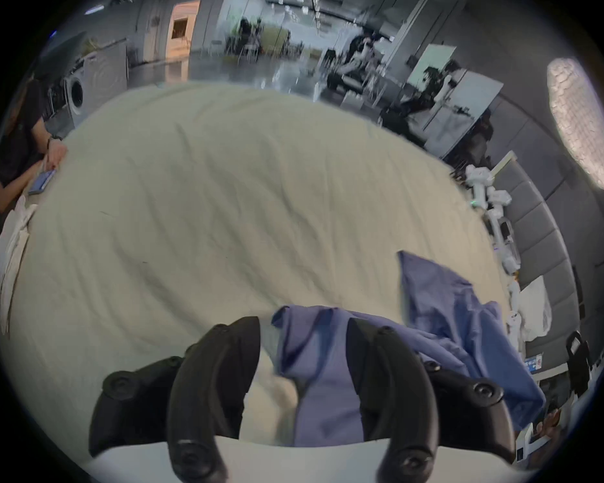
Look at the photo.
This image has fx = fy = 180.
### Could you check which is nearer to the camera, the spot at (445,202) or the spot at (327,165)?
Of the spot at (445,202) and the spot at (327,165), nearest the camera position is the spot at (327,165).

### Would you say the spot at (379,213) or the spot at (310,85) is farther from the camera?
Ranking the spot at (379,213) and the spot at (310,85) by depth, the farther comes out as the spot at (310,85).

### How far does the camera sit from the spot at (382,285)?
The spot at (382,285) is at a depth of 219 millimetres.

